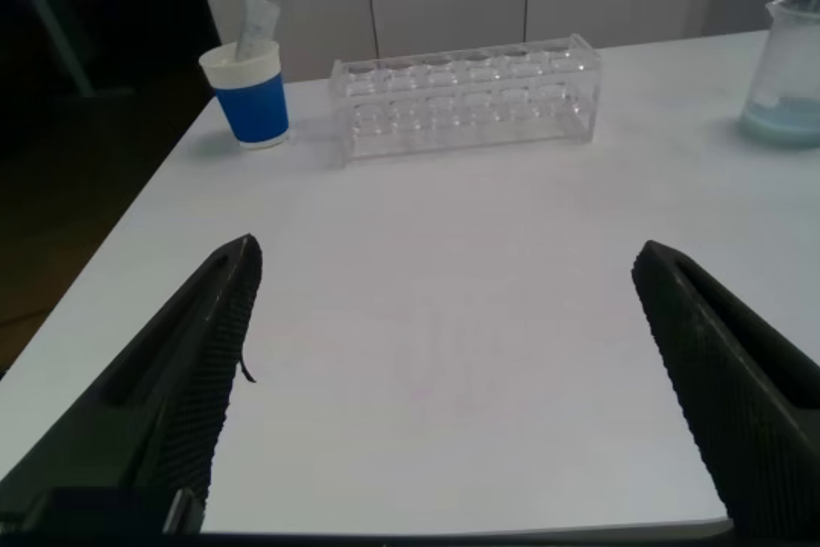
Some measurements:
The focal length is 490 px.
the cup at pixel [246, 81] depth estimate ... 0.47 m.
required jaw opening for the cup at pixel [246, 81] ... 0.06 m.
length of the cup at pixel [246, 81] ... 0.09 m.
